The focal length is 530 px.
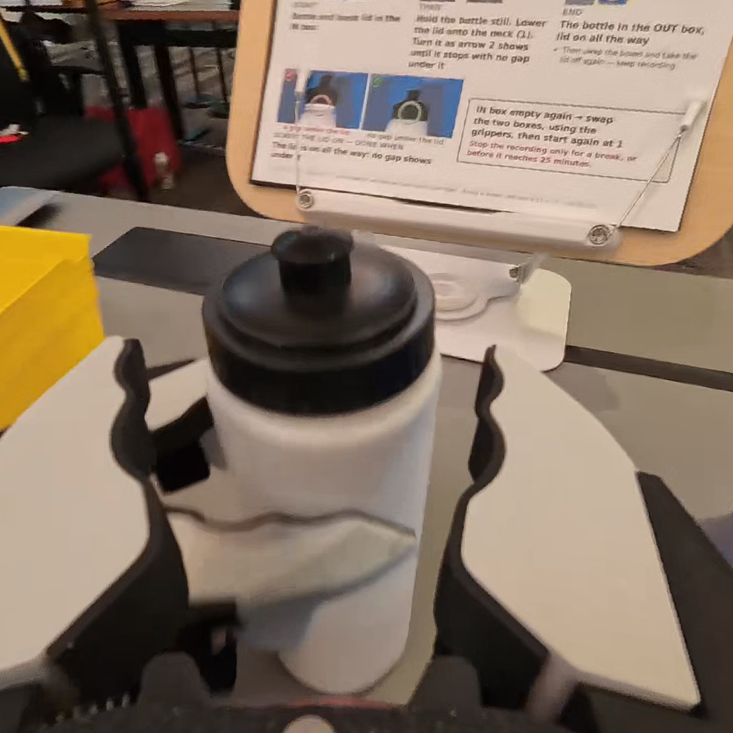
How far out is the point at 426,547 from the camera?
12.53 inches

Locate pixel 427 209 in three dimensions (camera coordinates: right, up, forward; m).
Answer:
(0.036, 0.101, 0.358)

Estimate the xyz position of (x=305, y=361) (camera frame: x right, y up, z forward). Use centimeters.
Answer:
(-1.6, 0.1, 12.7)

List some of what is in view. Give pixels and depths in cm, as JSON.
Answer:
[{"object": "sheet stand", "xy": [505, 24], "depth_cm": 35.3}, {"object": "bottle", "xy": [320, 491], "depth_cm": 14.8}]

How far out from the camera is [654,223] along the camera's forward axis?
1.140ft

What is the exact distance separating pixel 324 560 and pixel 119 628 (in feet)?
0.290

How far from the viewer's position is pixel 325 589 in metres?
0.144

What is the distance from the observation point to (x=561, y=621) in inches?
2.61

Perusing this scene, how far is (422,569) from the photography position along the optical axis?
308mm

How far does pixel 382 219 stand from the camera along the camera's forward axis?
36.7 centimetres

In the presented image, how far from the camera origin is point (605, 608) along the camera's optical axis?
0.224 feet

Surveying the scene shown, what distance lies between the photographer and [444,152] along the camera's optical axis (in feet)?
1.208
